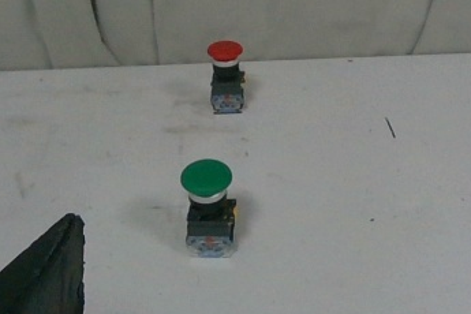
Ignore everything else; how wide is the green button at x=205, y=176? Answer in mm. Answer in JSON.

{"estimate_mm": 37}

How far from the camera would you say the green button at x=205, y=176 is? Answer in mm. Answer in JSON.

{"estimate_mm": 399}

